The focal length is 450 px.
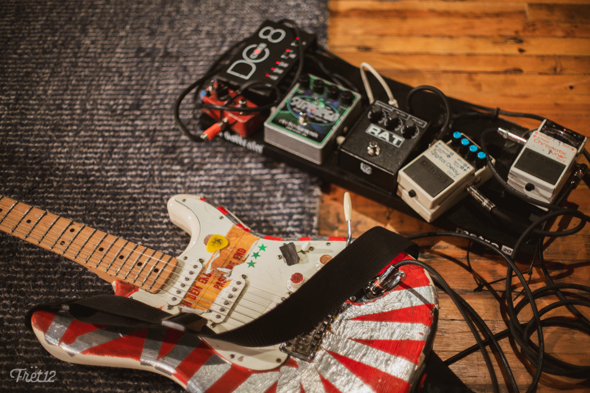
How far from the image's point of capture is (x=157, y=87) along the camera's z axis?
1.45m

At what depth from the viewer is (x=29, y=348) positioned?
104 centimetres

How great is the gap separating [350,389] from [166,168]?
2.62 ft

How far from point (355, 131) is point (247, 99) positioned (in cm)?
33

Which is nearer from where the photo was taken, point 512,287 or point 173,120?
point 512,287

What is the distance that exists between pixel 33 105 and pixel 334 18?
1037mm

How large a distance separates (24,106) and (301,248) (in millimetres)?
1062

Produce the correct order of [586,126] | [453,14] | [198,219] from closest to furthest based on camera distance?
1. [198,219]
2. [586,126]
3. [453,14]

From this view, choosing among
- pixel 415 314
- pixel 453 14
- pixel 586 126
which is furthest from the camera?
pixel 453 14

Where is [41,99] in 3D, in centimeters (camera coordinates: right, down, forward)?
(-82, -31, 145)

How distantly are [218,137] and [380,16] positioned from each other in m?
0.73

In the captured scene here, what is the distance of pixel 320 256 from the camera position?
998mm

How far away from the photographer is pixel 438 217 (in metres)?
1.10

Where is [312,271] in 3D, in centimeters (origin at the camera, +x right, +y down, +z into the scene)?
(4, 16, 98)

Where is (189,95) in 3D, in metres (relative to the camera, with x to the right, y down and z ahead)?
(-0.34, -0.32, 1.43)

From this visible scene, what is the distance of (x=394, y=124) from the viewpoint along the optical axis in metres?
1.12

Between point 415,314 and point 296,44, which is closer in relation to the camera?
point 415,314

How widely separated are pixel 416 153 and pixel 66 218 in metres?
0.93

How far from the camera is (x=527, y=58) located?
142 centimetres

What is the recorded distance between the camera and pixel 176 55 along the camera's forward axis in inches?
59.8

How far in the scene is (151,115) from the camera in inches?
55.1

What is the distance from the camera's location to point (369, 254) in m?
0.93
